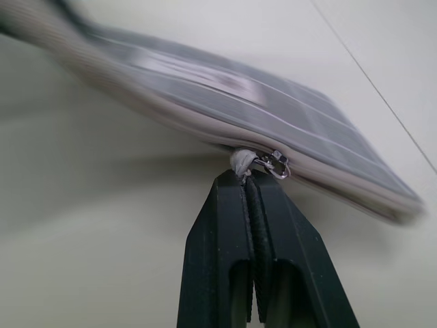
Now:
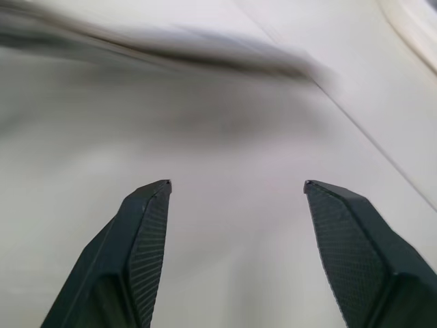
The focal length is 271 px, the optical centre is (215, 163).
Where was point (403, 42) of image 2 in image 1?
out of view
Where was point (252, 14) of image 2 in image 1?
[369, 82]
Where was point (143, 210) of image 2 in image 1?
on the gripper
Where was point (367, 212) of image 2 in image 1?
on the gripper
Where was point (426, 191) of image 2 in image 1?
out of view
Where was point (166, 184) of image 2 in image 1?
on the gripper
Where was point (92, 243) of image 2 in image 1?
on the gripper
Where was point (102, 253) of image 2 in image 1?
on the gripper
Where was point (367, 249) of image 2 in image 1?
on the gripper
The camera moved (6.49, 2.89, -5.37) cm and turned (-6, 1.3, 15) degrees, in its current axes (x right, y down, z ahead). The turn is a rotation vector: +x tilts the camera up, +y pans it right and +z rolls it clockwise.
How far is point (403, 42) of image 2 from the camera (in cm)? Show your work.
Match in image 1: out of view, so can't triangulate
Estimated depth ~ 30.2 cm
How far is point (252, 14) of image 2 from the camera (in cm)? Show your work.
Match in image 1: (369, 82)
Lens distortion: small
With the camera's turn undone = (369, 82) rotated by (6, -1.3, -15) degrees = (337, 13)
Shift in x = 337 - 252 = 85 px
Pixels from centre = 337 - 215 = 122 px
Depth = (focal length * move right - pixels from centre * move ahead) / shift = (271 * 6.49 - 122 * (-5.37)) / 85 = (1758.79 - (-655.14)) / 85 = 2413.93 / 85 = 28.4 cm
